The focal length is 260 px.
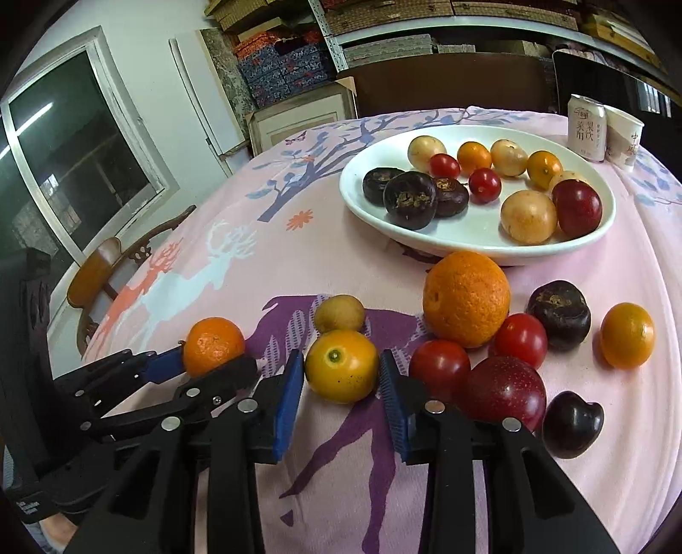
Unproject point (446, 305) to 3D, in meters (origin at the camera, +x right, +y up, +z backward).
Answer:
(0.045, -0.006, -0.109)

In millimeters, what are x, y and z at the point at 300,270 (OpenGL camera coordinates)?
(-34, 16, -209)

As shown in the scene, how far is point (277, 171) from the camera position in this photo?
0.403m

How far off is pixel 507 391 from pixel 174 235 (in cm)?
44.8

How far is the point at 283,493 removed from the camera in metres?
0.101

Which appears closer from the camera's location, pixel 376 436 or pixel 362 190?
pixel 376 436

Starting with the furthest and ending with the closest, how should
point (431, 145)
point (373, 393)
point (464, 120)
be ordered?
point (464, 120) > point (431, 145) > point (373, 393)

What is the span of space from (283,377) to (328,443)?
0.160 ft

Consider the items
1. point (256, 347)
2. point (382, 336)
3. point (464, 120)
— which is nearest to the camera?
point (382, 336)

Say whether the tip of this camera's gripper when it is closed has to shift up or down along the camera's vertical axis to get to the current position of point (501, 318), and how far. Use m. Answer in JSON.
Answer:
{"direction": "up", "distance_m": 0.024}

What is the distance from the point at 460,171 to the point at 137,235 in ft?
4.162

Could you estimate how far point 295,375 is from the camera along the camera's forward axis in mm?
103

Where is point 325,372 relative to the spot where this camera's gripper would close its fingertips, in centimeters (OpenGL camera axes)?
(-0.9, 0.1, 1.9)

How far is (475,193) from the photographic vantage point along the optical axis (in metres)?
0.181

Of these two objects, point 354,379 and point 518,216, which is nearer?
point 354,379

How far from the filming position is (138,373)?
12.5 cm

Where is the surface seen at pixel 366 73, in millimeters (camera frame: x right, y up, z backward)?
(103, 931, -839)

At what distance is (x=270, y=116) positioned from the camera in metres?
1.111

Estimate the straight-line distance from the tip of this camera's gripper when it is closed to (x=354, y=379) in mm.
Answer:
20

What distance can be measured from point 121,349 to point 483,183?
0.388 metres

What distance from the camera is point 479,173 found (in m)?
0.175

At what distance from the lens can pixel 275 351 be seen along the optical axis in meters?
0.164

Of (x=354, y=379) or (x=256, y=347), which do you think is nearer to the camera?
(x=354, y=379)

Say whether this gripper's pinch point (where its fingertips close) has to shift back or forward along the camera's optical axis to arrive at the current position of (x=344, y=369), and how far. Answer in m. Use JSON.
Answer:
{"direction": "back", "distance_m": 0.020}

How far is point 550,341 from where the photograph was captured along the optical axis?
9.8cm

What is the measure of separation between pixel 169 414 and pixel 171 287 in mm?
212

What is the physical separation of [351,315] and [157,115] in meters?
1.382
